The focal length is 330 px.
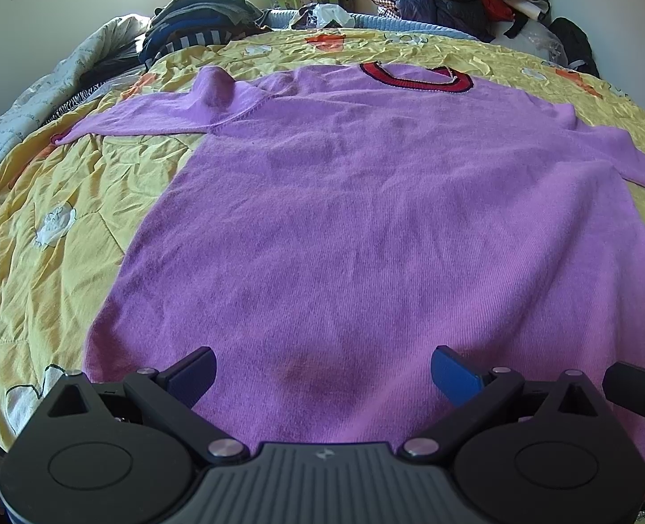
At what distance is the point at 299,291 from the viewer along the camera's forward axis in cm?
19.9

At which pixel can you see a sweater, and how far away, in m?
(373, 240), 0.219 m

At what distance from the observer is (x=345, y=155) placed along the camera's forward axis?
28.9cm

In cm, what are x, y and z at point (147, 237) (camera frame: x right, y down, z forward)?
(-13.3, -1.9, 22.8)

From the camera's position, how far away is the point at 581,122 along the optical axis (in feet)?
1.160

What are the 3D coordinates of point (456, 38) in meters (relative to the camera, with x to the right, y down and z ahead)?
(0.331, -0.557, 0.641)

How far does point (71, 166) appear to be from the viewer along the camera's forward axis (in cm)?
33.6

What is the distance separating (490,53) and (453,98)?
355 mm

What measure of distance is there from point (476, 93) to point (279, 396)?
1.462ft

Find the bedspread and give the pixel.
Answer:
[61,258]

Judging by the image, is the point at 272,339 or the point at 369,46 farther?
the point at 369,46

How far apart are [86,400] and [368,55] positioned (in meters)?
0.618

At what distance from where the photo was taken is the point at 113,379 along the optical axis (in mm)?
165

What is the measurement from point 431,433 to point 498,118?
1.306 ft

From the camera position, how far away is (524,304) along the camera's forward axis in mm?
173

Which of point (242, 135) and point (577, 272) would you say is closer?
point (577, 272)

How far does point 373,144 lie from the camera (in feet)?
0.970

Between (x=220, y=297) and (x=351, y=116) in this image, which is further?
(x=351, y=116)

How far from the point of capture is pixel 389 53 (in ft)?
1.711
